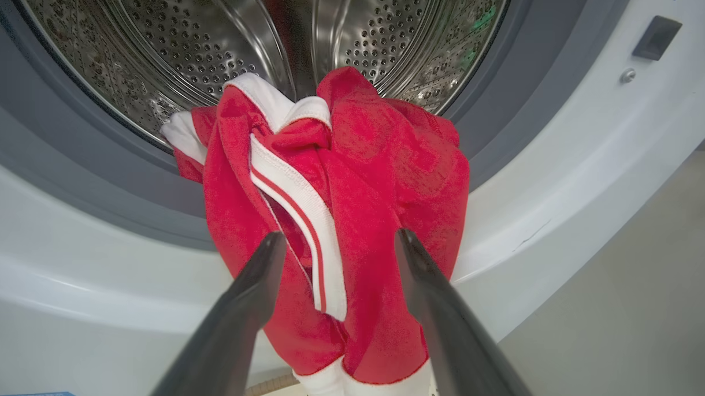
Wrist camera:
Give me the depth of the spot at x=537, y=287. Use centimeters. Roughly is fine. ~24 cm
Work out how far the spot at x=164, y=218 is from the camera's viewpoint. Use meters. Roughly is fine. ~0.20 m
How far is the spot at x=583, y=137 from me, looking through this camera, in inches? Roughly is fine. ~7 in
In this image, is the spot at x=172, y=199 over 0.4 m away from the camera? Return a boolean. False
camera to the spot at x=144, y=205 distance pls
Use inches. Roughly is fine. ~8 in
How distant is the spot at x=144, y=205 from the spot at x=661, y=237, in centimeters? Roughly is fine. ~38 cm
